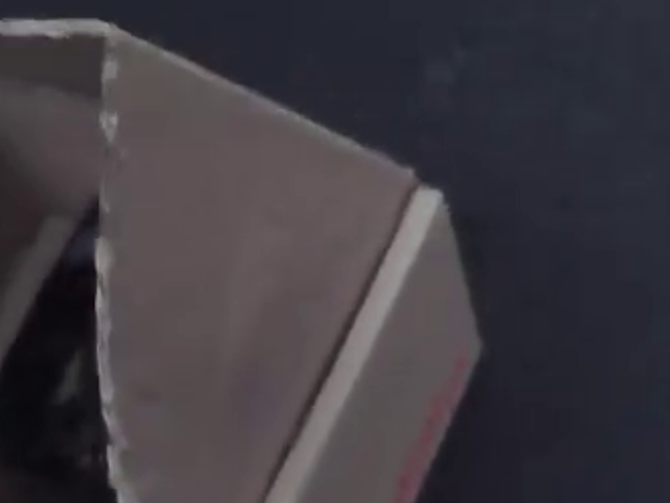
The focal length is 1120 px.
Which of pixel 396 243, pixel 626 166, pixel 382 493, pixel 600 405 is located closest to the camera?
pixel 396 243

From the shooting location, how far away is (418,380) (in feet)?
0.94

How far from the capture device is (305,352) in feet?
0.77

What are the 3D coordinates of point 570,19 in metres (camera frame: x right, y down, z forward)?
(0.086, -0.087, 0.395)

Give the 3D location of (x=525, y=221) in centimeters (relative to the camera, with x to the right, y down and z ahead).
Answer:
(6.2, -1.0, 35.7)

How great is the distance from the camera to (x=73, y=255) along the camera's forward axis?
0.35m

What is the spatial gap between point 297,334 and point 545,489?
0.12 m

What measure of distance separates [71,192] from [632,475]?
196 millimetres

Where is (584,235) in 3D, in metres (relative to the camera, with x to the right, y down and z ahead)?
(0.080, -0.006, 0.350)

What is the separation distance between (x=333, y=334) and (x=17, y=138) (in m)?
0.14

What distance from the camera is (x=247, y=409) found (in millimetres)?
219

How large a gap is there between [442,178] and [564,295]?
61 millimetres

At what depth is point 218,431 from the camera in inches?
8.34

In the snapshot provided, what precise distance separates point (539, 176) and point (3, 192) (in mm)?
178

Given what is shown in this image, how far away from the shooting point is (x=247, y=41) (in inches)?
16.84

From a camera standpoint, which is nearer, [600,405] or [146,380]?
[146,380]

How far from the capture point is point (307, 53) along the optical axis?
0.42 m

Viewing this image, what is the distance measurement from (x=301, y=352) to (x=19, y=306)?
0.564 ft

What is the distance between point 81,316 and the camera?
335 millimetres

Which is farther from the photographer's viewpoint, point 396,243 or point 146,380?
point 396,243

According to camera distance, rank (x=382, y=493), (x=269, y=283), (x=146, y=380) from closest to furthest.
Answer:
(x=146, y=380)
(x=269, y=283)
(x=382, y=493)

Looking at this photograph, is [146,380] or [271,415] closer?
[146,380]

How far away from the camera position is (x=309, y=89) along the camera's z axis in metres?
0.41
